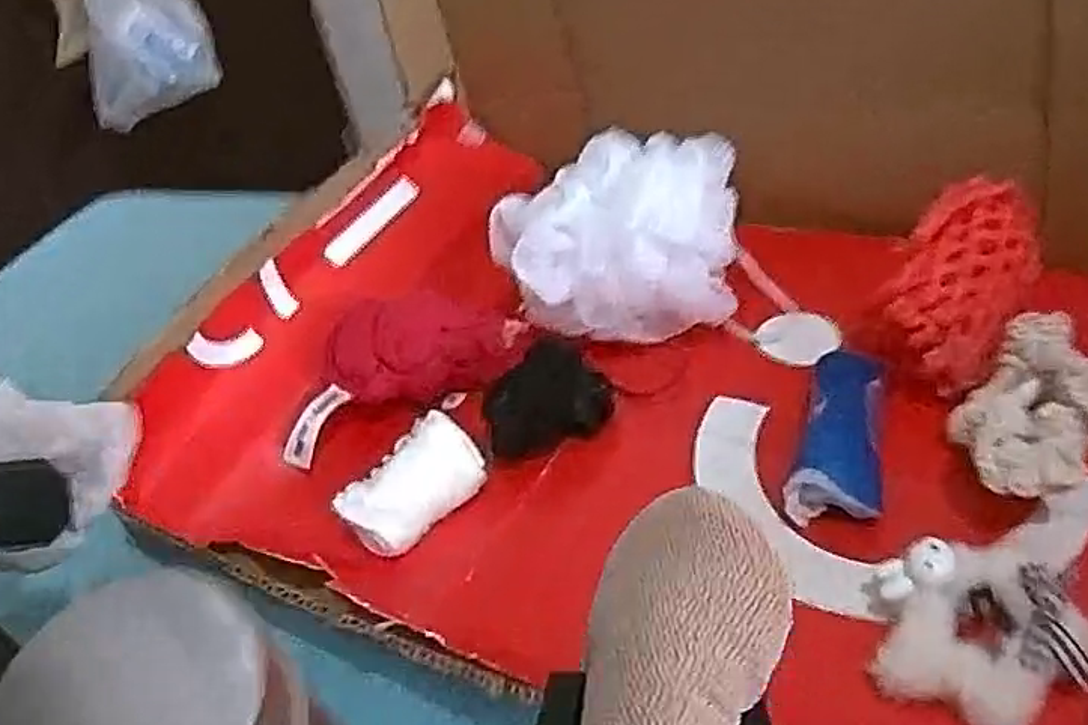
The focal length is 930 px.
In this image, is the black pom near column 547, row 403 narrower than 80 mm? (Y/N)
Y
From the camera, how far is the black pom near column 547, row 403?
Maybe 309 mm.
